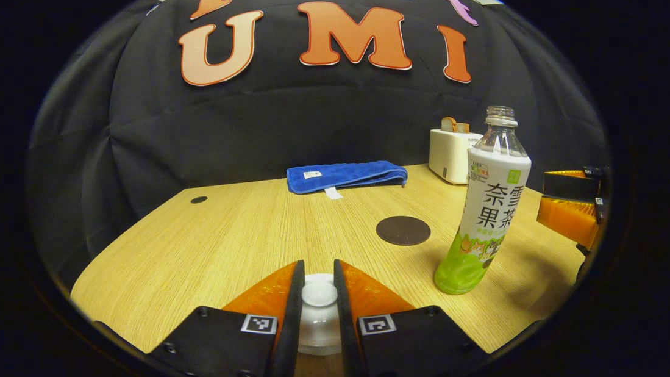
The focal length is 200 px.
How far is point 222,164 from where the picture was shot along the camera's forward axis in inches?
23.76

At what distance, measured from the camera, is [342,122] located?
589 mm

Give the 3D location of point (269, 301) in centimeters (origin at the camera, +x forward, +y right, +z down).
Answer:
(9.0, -3.5, 7.5)

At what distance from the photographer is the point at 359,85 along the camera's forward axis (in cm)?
52.7

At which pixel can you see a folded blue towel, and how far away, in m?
(344,177), 0.591 m

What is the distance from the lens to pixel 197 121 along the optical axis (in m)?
0.499

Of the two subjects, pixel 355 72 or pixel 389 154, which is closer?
pixel 355 72

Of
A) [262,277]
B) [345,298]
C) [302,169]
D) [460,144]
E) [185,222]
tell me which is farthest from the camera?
[302,169]

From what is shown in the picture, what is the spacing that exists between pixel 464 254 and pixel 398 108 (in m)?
0.559

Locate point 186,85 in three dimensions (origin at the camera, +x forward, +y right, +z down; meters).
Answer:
(0.418, -0.482, -0.390)

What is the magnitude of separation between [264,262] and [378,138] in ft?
1.787

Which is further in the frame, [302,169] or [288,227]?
[302,169]

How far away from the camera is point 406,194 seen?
487mm

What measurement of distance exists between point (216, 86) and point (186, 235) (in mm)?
514

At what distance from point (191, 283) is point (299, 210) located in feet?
1.000

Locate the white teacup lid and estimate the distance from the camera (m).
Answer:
[319,318], 0.094 m

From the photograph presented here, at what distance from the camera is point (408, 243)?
30.0 cm

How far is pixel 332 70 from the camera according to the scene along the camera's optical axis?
0.496 meters

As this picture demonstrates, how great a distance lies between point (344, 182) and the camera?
57.4 centimetres

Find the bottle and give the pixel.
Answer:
[490, 204]
